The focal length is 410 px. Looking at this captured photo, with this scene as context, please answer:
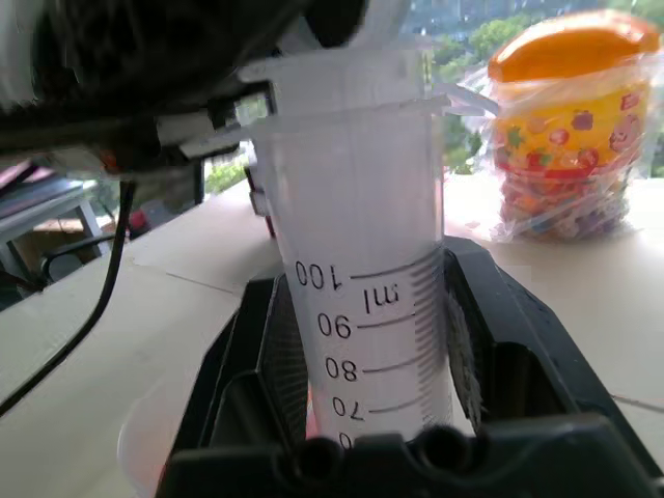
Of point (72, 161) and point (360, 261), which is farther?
point (72, 161)

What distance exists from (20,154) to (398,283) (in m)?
0.089

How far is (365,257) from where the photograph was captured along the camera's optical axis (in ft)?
0.238

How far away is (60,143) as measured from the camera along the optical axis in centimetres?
9.4

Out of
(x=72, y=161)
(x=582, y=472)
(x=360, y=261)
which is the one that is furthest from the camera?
(x=72, y=161)

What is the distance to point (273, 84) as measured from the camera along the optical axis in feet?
0.226

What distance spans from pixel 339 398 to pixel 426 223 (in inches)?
1.65

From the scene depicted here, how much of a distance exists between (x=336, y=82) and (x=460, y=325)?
4.8 cm

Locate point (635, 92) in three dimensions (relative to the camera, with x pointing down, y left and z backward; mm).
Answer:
(-131, -257, -337)

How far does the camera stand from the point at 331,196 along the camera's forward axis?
69 mm

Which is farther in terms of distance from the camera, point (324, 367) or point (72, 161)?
point (72, 161)

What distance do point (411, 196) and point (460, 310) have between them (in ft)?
0.074

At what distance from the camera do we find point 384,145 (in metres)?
0.067

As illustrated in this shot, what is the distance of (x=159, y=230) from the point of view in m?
0.659

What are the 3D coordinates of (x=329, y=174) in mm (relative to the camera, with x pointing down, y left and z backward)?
(-12, 0, -68)

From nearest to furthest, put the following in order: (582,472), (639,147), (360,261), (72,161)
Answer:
1. (582,472)
2. (360,261)
3. (72,161)
4. (639,147)

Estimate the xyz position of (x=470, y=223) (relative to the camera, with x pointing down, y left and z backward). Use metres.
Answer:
(-0.030, -0.169, -0.484)

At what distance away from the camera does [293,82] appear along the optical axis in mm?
67

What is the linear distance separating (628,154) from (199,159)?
1.342ft

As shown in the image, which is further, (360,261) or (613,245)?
(613,245)

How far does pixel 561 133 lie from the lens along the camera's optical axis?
1.189ft

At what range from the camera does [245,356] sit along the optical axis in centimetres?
6.5

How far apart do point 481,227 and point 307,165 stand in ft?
1.449
